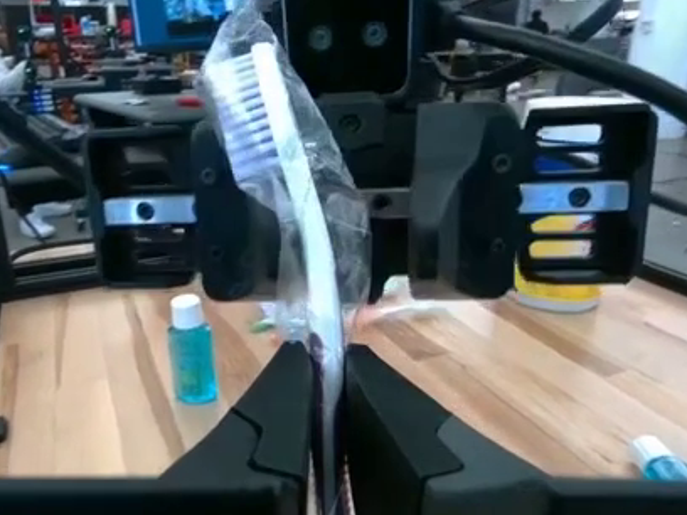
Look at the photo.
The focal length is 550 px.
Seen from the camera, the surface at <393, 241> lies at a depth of 8 inches.
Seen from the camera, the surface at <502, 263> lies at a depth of 7 inches.
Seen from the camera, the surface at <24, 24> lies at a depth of 169 inches.
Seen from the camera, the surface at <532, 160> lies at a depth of 7 inches.
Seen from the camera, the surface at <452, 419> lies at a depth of 3 inches.
